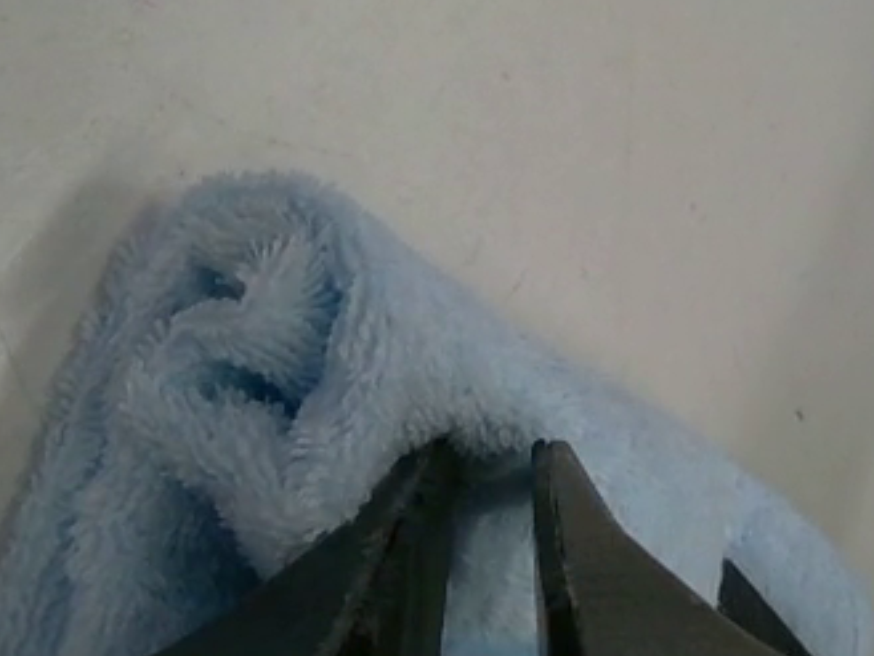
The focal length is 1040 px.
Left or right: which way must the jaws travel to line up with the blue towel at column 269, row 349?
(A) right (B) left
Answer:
(B) left
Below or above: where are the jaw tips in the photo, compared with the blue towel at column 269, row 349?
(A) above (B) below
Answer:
(B) below
